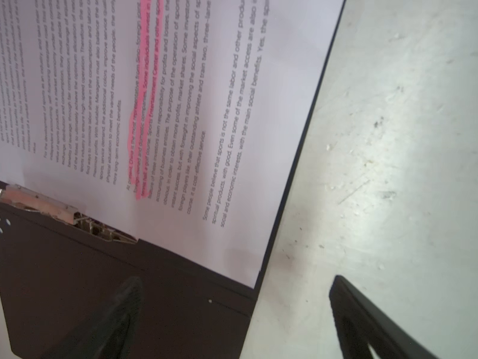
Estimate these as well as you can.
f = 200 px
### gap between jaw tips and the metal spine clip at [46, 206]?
0.191 m

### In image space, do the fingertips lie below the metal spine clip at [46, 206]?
yes

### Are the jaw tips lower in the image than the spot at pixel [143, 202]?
yes

